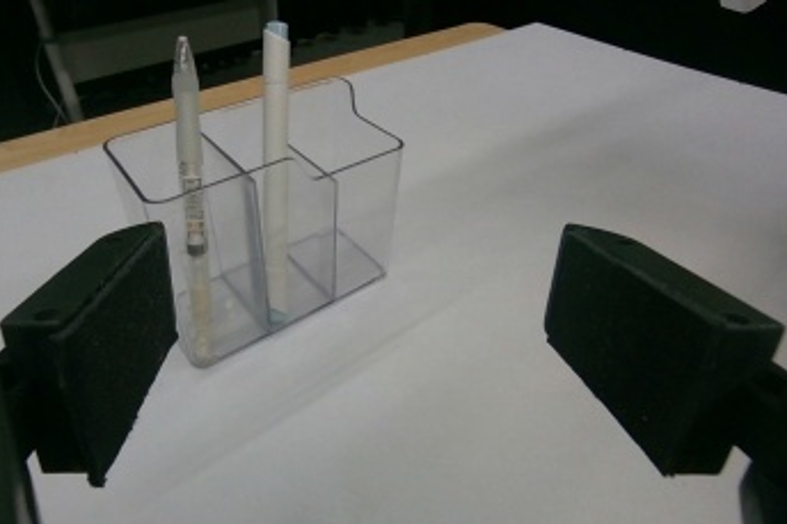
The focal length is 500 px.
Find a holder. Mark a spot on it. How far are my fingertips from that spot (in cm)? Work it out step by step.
Where the fingertips would meet: at (370, 302), depth ≈ 11.2 cm
Holder: at (211, 289), depth ≈ 22.1 cm
Forward = object depth - fingertip depth = 22.1 - 11.2 = 10.9 cm
Right of the fingertips ≈ -6.0 cm
Down from the fingertips ≈ 0.1 cm
Straight-line distance = sqrt(forward^2 + right^2 + down^2) = sqrt(10.9^2 + (-6.0)^2 + 0.1^2) = 12.4 cm
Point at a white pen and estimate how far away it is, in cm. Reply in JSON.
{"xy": [275, 30], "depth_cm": 23.5}
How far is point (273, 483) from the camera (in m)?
0.206
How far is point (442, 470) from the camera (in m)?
0.209
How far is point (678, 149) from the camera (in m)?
0.410
